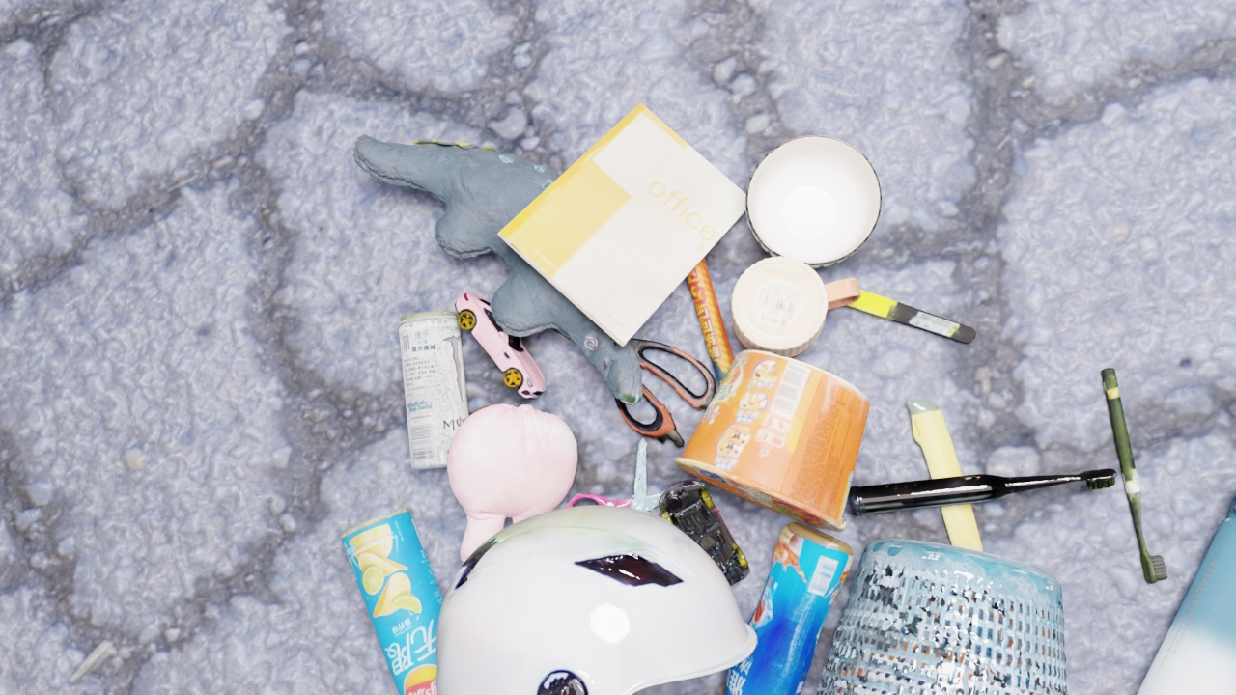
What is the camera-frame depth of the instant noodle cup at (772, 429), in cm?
75.2
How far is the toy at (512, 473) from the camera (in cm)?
81.7
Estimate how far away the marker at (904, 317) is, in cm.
80.3
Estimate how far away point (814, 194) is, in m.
0.77
